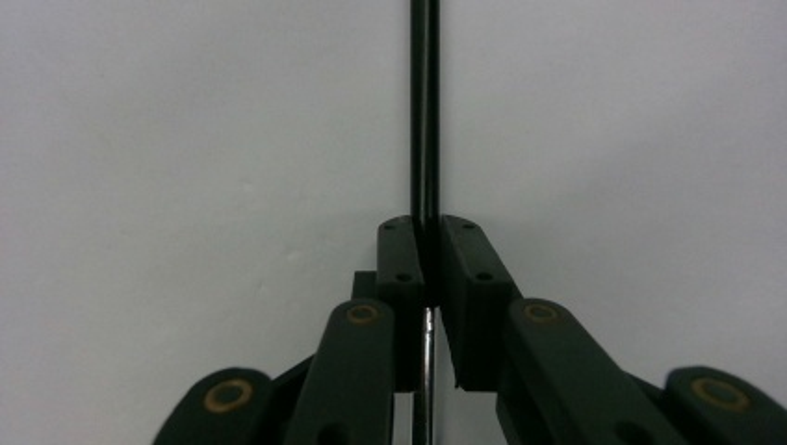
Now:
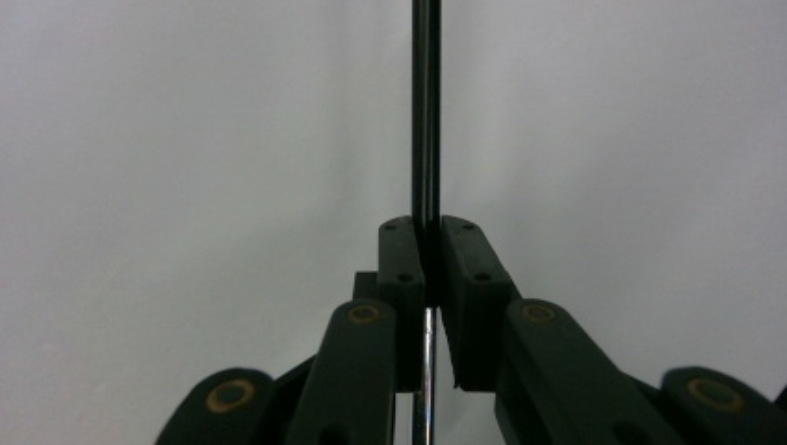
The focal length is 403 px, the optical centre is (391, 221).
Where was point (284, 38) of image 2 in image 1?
out of view
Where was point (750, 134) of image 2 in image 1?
out of view
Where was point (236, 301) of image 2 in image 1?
[468, 200]
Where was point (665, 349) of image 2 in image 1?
out of view
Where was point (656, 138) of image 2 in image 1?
out of view
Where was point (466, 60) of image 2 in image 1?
out of view
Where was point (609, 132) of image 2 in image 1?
out of view
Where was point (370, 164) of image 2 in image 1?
[686, 85]
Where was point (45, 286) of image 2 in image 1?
[249, 109]
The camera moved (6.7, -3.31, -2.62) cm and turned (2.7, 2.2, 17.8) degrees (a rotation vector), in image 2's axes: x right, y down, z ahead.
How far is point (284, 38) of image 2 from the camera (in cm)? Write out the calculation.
In image 1: out of view, so can't triangulate
Depth ~ 13.4 cm
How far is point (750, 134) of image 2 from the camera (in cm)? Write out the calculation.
In image 1: out of view, so can't triangulate
Depth ~ 14.1 cm
